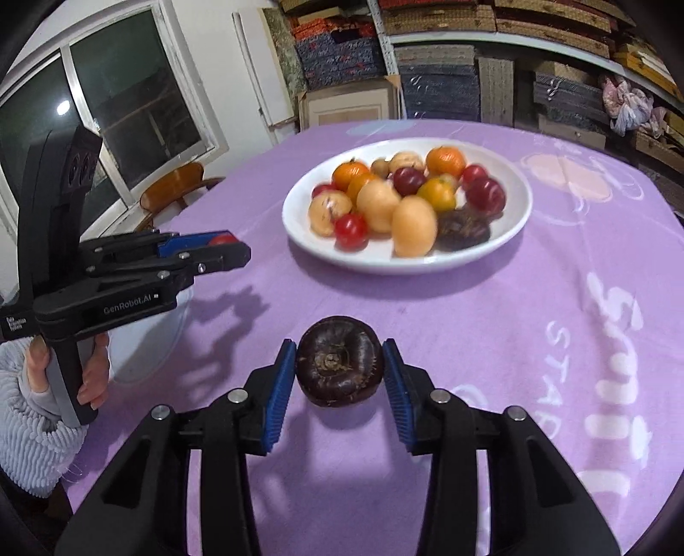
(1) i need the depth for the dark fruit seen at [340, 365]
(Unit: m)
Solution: 0.108 meters.
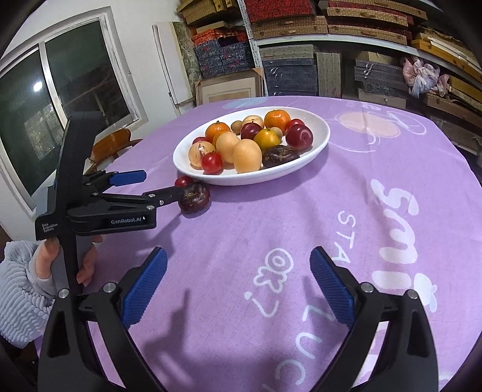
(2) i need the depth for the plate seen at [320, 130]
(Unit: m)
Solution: 0.262 meters.
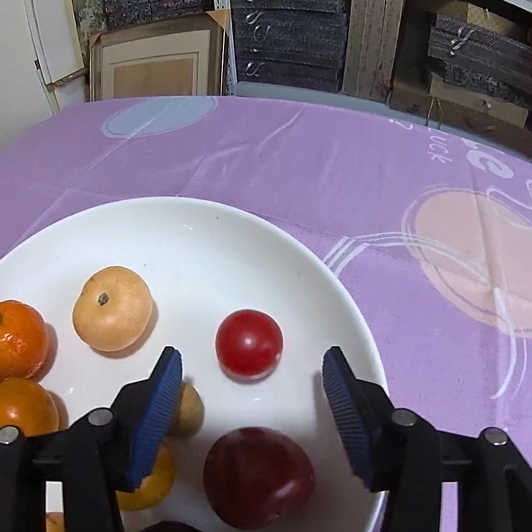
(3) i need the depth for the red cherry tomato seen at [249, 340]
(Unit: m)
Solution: 0.137 meters.
